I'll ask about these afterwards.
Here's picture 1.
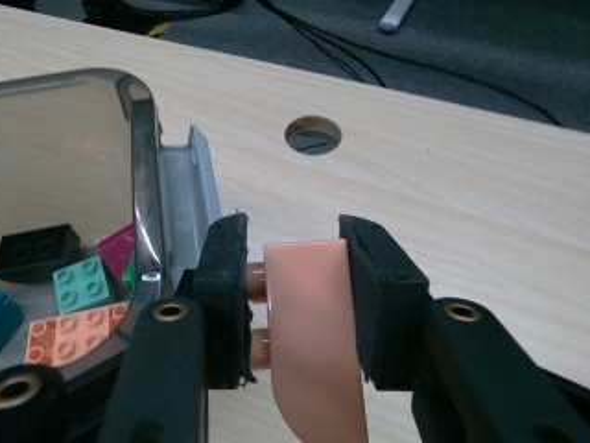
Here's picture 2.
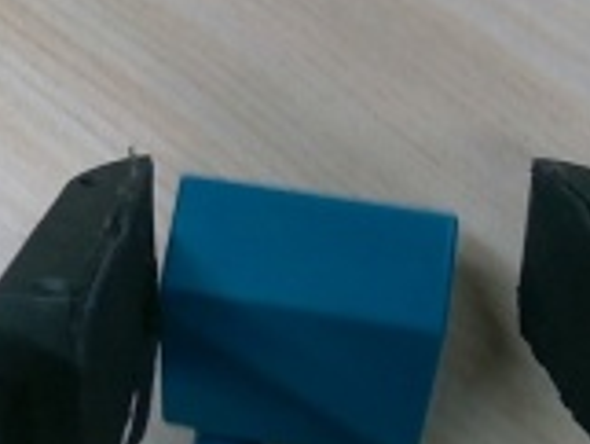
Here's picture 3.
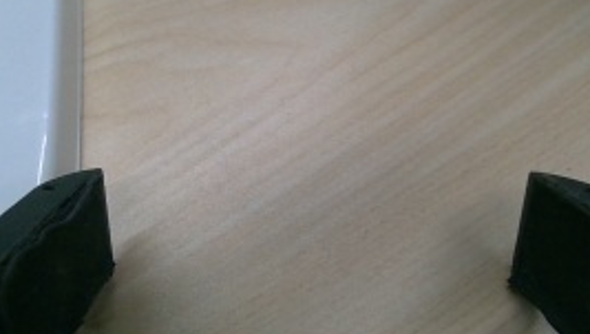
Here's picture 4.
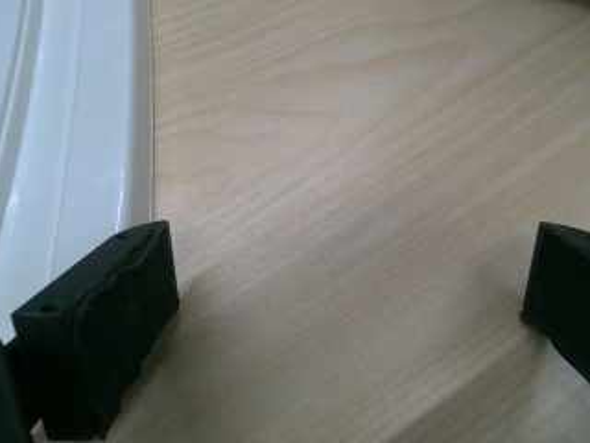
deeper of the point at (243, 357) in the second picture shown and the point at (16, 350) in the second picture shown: The point at (243, 357) in the second picture shown.
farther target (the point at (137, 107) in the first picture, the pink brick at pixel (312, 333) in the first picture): The point at (137, 107) in the first picture.
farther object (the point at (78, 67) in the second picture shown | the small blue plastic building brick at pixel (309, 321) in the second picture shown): The point at (78, 67) in the second picture shown.
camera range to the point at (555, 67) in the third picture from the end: 12.3 centimetres.
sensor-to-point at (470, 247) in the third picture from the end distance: 11.9 centimetres.
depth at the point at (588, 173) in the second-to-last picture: 12.0 centimetres.
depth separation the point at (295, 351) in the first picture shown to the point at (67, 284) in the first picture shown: 15.3 centimetres.
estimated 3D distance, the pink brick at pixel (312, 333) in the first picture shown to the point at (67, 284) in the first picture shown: 21.2 centimetres.
